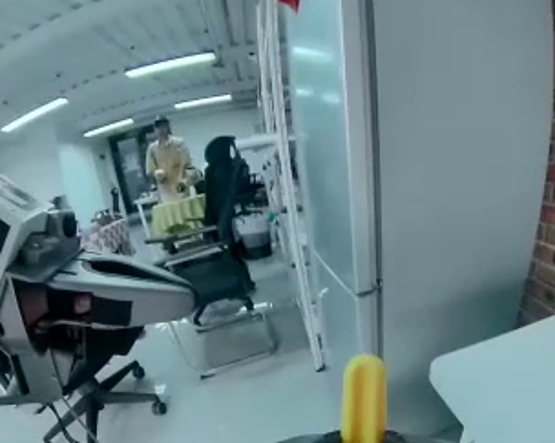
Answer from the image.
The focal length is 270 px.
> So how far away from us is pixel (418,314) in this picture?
About 53.0 cm from the camera.
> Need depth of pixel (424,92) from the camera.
Depth: 44.3 cm.
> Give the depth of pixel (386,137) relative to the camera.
That's 45.3 cm.
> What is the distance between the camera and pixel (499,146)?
47.5 cm.
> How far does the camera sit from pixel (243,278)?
Estimated at 130.3 cm.
